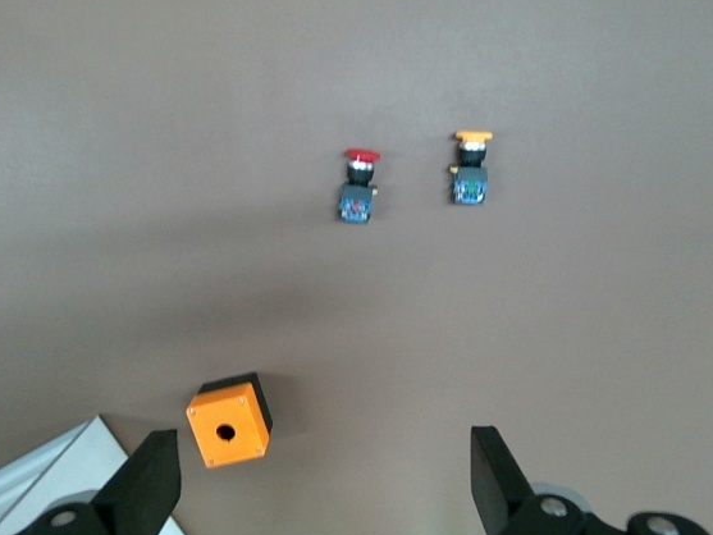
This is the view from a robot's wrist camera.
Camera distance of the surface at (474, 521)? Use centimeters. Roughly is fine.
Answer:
67 cm
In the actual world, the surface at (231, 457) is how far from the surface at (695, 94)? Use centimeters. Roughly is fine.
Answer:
66 cm
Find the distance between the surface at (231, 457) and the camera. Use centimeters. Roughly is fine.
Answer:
57 cm
